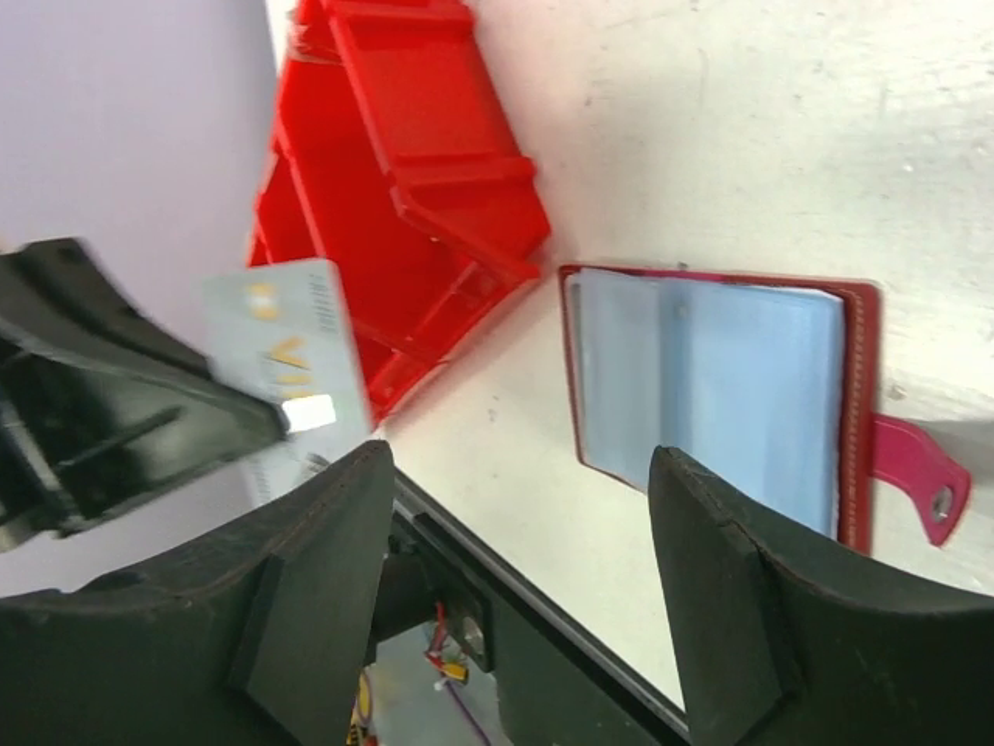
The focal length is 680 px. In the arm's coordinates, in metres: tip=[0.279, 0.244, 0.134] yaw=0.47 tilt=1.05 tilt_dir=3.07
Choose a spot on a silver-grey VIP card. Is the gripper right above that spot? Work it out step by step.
Silver-grey VIP card: pixel (283, 356)
Where the gripper would land: (839, 347)
Gap right in the image ≈ -0.101 m
Gap up in the image ≈ -0.005 m
Image right, in the arm's axes = (cos(yaw), sin(yaw)) = (cos(0.47), sin(0.47)) = (0.892, 0.453)
Image up, in the arm's axes = (-sin(yaw), cos(yaw)) = (-0.453, 0.892)
Move = gap right * image right + gap up * image up = -0.101 * (0.892, 0.453) + (-0.005) * (-0.453, 0.892) = (-0.088, -0.050) m
New position = tip + move = (0.279, 0.244) + (-0.088, -0.050) = (0.191, 0.194) m
Distance to move = sqrt((-0.088)^2 + (-0.050)^2) = 0.101 m
Lined up (within 0.02 m)? 0.101 >= 0.02, so no
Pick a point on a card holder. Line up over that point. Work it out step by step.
Card holder: pixel (671, 350)
Where the gripper would land: (839, 347)
Gap right in the image ≈ -0.070 m
Gap up in the image ≈ -0.024 m
Image right, in the arm's axes = (cos(yaw), sin(yaw)) = (cos(0.47), sin(0.47)) = (0.892, 0.453)
Image up, in the arm's axes = (-sin(yaw), cos(yaw)) = (-0.453, 0.892)
Move = gap right * image right + gap up * image up = -0.070 * (0.892, 0.453) + (-0.024) * (-0.453, 0.892) = (-0.052, -0.053) m
New position = tip + move = (0.279, 0.244) + (-0.052, -0.053) = (0.227, 0.191) m
Distance to move = sqrt((-0.052)^2 + (-0.053)^2) = 0.074 m
Lined up before moving (within 0.02 m)? 0.074 >= 0.02, so no
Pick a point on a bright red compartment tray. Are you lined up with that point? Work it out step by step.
Bright red compartment tray: pixel (398, 195)
Where the gripper would land: (839, 347)
Gap right in the image ≈ -0.167 m
Gap up in the image ≈ 0.031 m
Image right, in the arm's axes = (cos(yaw), sin(yaw)) = (cos(0.47), sin(0.47)) = (0.892, 0.453)
Image up, in the arm's axes = (-sin(yaw), cos(yaw)) = (-0.453, 0.892)
Move = gap right * image right + gap up * image up = -0.167 * (0.892, 0.453) + 0.031 * (-0.453, 0.892) = (-0.163, -0.048) m
New position = tip + move = (0.279, 0.244) + (-0.163, -0.048) = (0.116, 0.196) m
Distance to move = sqrt((-0.163)^2 + (-0.048)^2) = 0.170 m
Lined up (within 0.02 m)? 0.170 >= 0.02, so no
